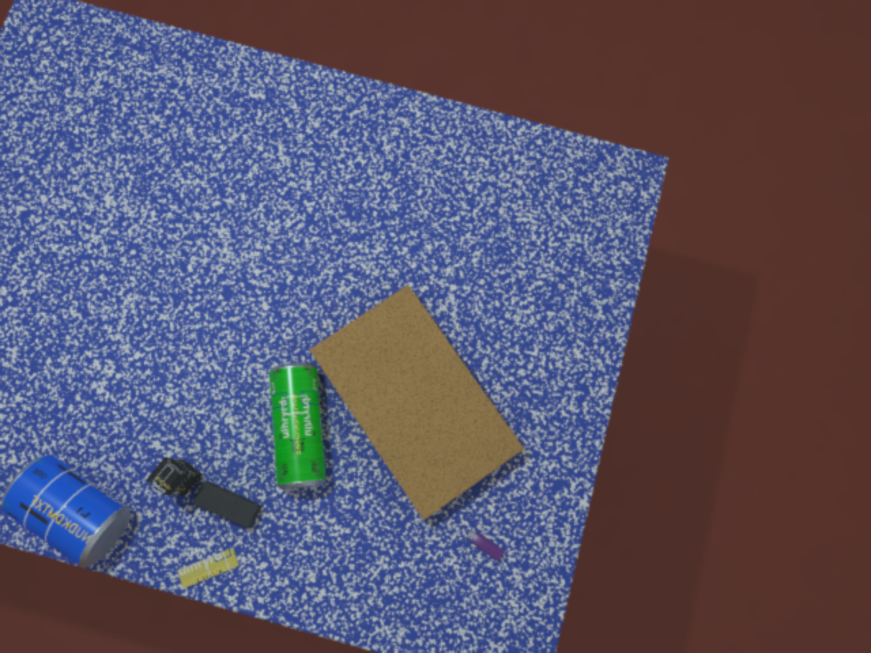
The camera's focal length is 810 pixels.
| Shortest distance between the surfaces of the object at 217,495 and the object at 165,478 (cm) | 1 |
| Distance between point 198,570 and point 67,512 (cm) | 15 |
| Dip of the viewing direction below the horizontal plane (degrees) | 78 |
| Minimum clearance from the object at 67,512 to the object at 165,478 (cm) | 4 |
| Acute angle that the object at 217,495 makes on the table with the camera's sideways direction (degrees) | 23 |
